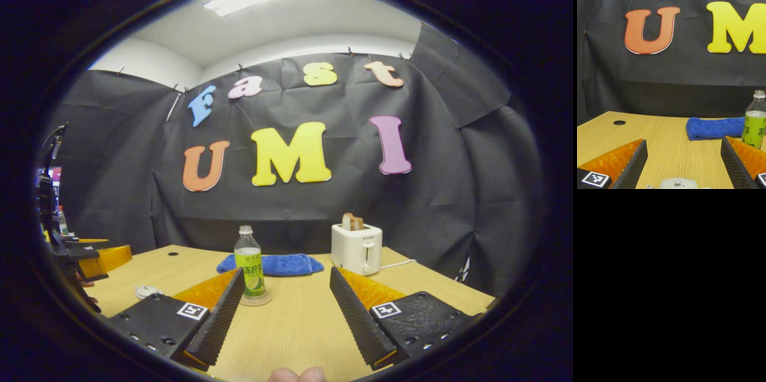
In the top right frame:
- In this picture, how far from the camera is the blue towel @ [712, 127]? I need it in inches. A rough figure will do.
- 21 inches
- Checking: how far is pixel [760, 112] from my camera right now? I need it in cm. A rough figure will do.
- 30 centimeters
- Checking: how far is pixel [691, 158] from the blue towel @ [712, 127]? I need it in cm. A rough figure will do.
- 20 centimeters
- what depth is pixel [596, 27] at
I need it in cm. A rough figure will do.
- 75 centimeters
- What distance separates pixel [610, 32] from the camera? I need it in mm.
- 755 millimeters
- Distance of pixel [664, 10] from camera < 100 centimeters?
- yes
